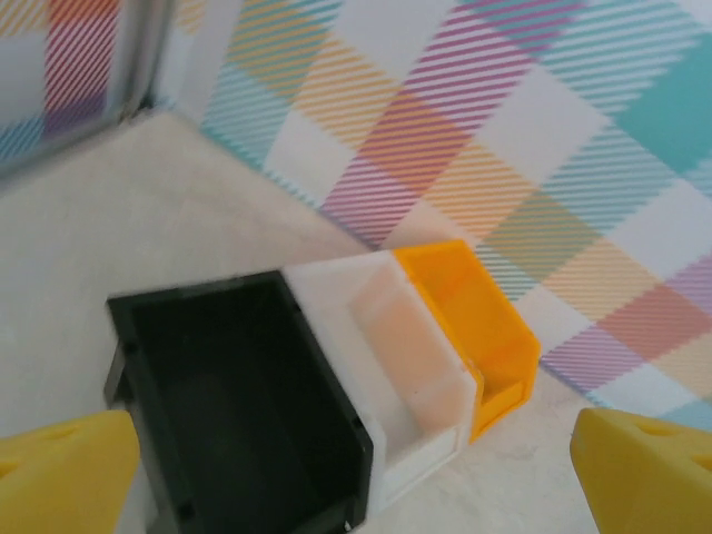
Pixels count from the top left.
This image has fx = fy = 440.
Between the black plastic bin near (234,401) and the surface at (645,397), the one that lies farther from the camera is the surface at (645,397).
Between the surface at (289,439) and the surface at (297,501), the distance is 4.3 cm.
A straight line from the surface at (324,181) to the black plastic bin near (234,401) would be 28.0 cm long.
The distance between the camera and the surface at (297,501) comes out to 30.8 cm.
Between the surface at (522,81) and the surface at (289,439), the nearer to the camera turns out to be the surface at (289,439).
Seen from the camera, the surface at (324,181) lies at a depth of 51.5 cm.
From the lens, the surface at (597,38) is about 35.9 cm away.
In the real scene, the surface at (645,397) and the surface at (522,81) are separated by 44.5 cm, point to point.
